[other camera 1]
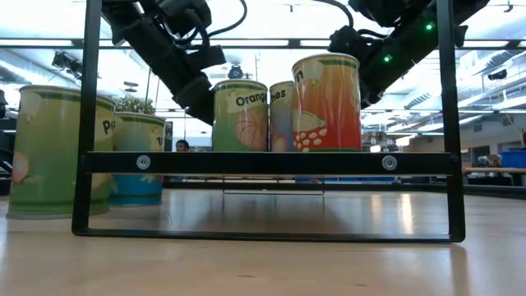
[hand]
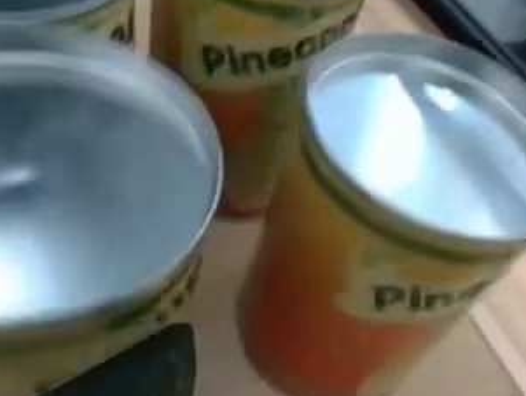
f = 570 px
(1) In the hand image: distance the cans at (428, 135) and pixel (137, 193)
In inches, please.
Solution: 2.6 in.
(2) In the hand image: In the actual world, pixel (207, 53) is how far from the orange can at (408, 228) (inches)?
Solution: 3.5 in.
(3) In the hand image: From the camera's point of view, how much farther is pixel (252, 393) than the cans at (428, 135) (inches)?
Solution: 2.1 in.
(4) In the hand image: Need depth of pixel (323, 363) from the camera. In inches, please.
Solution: 6.2 in.
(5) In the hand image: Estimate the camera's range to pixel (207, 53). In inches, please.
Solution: 6.7 in.
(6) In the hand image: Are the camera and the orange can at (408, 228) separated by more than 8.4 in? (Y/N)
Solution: N.
